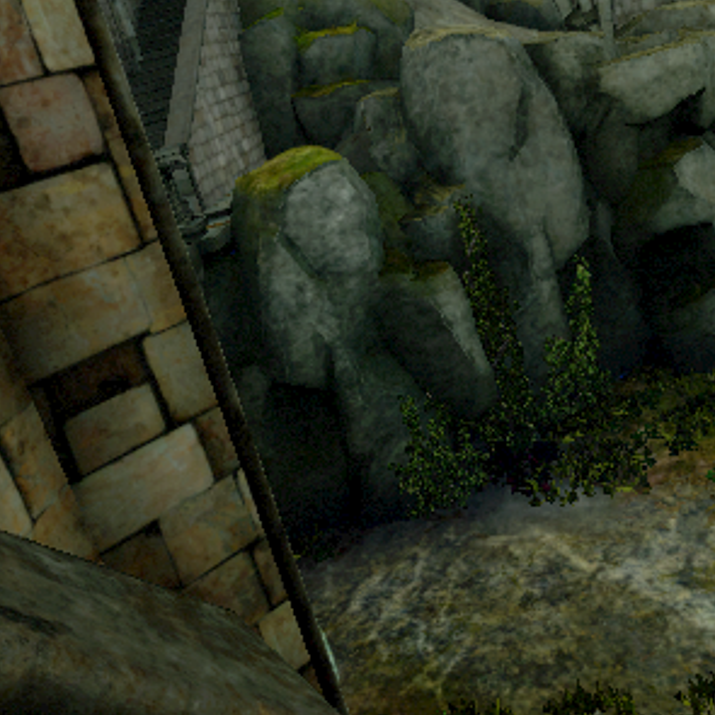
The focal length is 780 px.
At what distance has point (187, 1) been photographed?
17695mm

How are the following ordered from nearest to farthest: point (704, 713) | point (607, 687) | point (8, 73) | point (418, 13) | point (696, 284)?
point (8, 73)
point (704, 713)
point (607, 687)
point (696, 284)
point (418, 13)

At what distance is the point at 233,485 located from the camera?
14.8ft

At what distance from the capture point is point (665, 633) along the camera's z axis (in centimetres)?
1087

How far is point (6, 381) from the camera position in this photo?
3.64m

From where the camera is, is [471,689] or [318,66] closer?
[471,689]

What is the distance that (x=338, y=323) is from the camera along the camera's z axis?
1387 centimetres

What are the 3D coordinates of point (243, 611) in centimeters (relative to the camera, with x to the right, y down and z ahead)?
(-64, 143, 468)

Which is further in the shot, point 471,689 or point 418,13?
point 418,13

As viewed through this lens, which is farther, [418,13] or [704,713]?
[418,13]

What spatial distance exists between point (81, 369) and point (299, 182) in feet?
32.4

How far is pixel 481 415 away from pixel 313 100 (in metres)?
9.33

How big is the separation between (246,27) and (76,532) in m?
18.8

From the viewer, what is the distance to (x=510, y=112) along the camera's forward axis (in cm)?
1479

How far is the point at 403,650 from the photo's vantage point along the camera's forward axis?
11861 millimetres

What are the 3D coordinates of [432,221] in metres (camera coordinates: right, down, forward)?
(1.47, -2.67, 14.69)

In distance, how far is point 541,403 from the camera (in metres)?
16.2

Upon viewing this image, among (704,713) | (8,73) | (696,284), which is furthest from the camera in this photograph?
(696,284)

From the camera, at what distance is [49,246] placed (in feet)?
12.1

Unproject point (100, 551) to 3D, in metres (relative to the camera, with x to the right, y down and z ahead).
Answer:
(-1.29, 0.95, 4.13)

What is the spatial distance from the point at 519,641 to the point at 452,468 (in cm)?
409

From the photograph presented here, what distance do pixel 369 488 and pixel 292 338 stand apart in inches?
129

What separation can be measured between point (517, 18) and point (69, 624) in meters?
25.1
